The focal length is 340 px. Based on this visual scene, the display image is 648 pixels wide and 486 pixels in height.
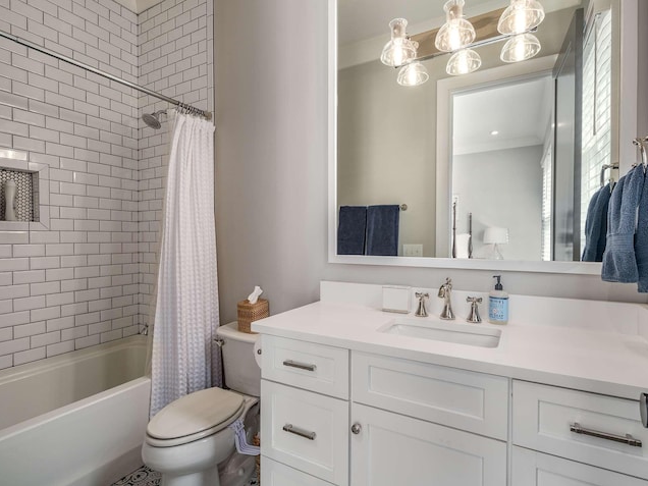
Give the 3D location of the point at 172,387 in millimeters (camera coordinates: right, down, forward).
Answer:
(-822, 787, 1823)

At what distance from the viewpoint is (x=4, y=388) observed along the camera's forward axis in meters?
1.78

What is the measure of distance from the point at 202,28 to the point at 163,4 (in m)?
0.52

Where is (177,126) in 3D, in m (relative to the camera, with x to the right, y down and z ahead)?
(-0.81, -0.64, 1.86)

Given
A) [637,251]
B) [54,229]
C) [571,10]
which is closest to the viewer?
[637,251]

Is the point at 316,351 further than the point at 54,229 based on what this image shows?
No

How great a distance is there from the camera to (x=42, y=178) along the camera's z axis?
6.63 feet

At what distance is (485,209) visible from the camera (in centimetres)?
138

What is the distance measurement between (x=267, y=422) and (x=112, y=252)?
1846 mm

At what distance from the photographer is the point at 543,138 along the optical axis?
1291 millimetres

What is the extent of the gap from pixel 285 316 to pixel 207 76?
5.50ft

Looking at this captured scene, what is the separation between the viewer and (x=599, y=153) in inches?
47.0

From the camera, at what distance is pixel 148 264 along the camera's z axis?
2.52 metres

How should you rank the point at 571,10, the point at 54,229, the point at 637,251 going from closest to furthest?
the point at 637,251, the point at 571,10, the point at 54,229

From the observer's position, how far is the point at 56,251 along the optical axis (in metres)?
2.09

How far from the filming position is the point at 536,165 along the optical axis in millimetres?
1286

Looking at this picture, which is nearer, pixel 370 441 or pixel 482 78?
pixel 370 441

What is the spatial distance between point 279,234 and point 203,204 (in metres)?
0.51

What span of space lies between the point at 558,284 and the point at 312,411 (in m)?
1.01

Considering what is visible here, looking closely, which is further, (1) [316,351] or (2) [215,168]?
(2) [215,168]

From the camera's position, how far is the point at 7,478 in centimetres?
130

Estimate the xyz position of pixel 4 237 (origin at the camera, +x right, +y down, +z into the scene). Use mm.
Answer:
(-1774, -28, 1867)

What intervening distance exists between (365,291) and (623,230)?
0.95m
